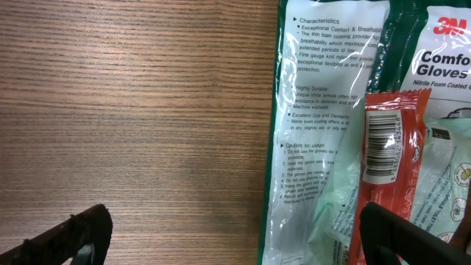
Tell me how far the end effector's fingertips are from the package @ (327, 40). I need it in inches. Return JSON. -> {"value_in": 3.9}
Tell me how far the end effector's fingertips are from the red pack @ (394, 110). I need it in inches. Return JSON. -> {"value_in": 3.1}
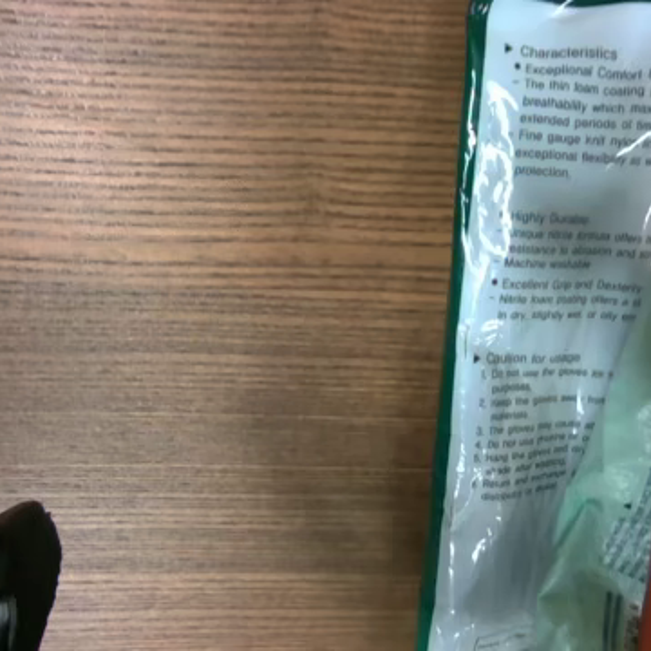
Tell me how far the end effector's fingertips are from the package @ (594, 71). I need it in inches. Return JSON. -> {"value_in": 4.1}
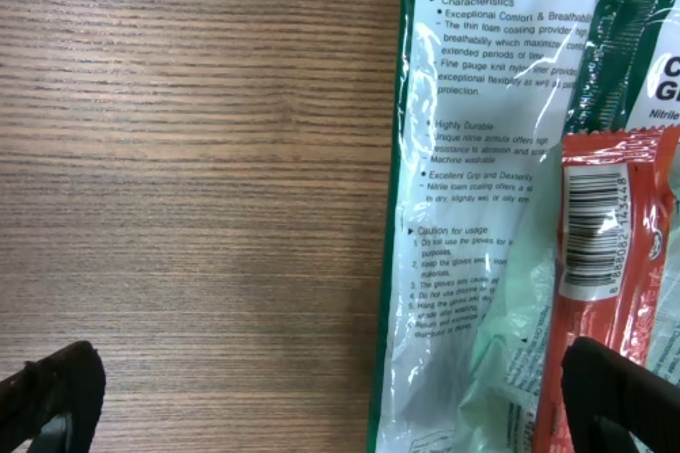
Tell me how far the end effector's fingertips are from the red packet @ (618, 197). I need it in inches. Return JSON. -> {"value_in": 3.0}
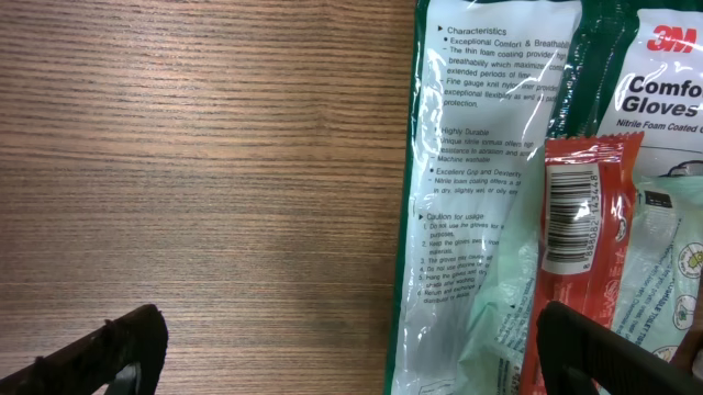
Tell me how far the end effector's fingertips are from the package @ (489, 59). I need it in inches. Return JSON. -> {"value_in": 3.9}
